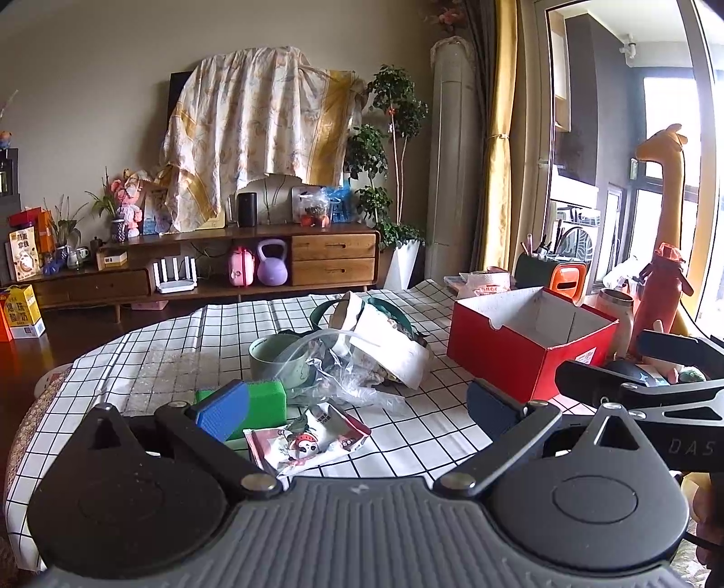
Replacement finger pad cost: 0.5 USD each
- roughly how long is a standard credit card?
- A standard credit card is about 8.6 cm long.
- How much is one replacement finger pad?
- One replacement finger pad costs 0.5 USD.
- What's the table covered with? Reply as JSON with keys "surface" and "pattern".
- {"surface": "white tablecloth", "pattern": "black grid lines"}
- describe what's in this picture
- A black robot gripper faces a cluttered table with an open box, a green block and plastic packaging, in a living room with a long wooden cabinet, a tall plant and a giraffe figure.
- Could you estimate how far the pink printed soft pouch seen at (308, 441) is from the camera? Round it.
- It's 37 centimeters away.
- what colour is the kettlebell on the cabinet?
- Light purple
